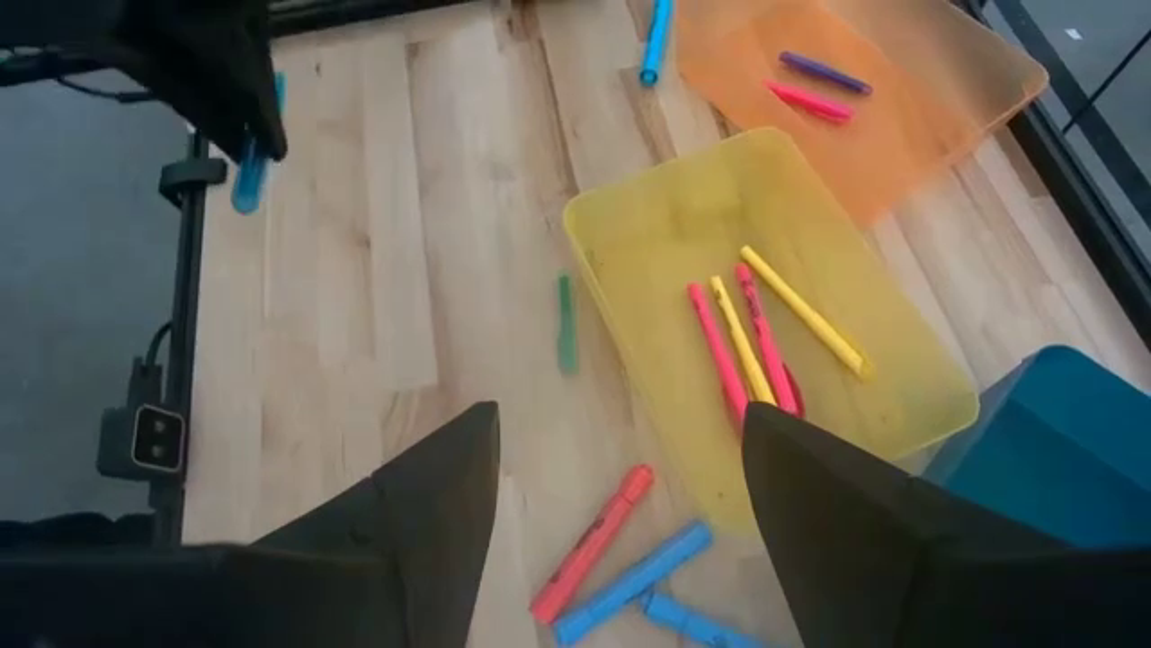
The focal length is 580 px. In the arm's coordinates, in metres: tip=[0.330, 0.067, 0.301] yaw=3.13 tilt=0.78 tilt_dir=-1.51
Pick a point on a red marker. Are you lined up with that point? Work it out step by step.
Red marker: pixel (553, 596)
Where the gripper would land if lowered straight down: (621, 543)
Gap right in the image ~ -0.046 m
Gap up in the image ~ -0.033 m
Image right, in the arm's axes = (cos(yaw), sin(yaw)) = (cos(3.13), sin(3.13)) = (-1.000, 0.012)
Image up, in the arm's axes = (-sin(yaw), cos(yaw)) = (-0.012, -1.000)
Move = gap right * image right + gap up * image up = -0.046 * (-1.000, 0.012) + (-0.033) * (-0.012, -1.000) = (0.046, 0.032) m
Target = tip + move = (0.330, 0.067) + (0.046, 0.032) = (0.376, 0.099) m
Distance to move = sqrt(0.046**2 + 0.032**2) = 0.056 m
Lined up (within 0.02 m)? 0.056 >= 0.02, so no
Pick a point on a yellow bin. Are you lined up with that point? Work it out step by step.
Yellow bin: pixel (660, 225)
Where the gripper would land if lowered straight down: (621, 543)
Gap right in the image ~ 0.041 m
Gap up in the image ~ 0.252 m
Image right, in the arm's axes = (cos(yaw), sin(yaw)) = (cos(3.13), sin(3.13)) = (-1.000, 0.012)
Image up, in the arm's axes = (-sin(yaw), cos(yaw)) = (-0.012, -1.000)
Move = gap right * image right + gap up * image up = 0.041 * (-1.000, 0.012) + 0.252 * (-0.012, -1.000) = (-0.044, -0.252) m
Target = tip + move = (0.330, 0.067) + (-0.044, -0.252) = (0.286, -0.185) m
Distance to move = sqrt((-0.044)**2 + (-0.252)**2) = 0.256 m
Lined up (within 0.02 m)? 0.256 >= 0.02, so no
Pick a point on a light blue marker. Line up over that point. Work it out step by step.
Light blue marker: pixel (254, 164)
Where the gripper would land if lowered straight down: (621, 543)
Gap right in the image ~ -0.149 m
Gap up in the image ~ 0.132 m
Image right, in the arm's axes = (cos(yaw), sin(yaw)) = (cos(3.13), sin(3.13)) = (-1.000, 0.012)
Image up, in the arm's axes = (-sin(yaw), cos(yaw)) = (-0.012, -1.000)
Move = gap right * image right + gap up * image up = -0.149 * (-1.000, 0.012) + 0.132 * (-0.012, -1.000) = (0.147, -0.134) m
Target = tip + move = (0.330, 0.067) + (0.147, -0.134) = (0.477, -0.067) m
Distance to move = sqrt(0.147**2 + (-0.134)**2) = 0.199 m
Lined up before the move (within 0.02 m)? 0.199 >= 0.02, so no
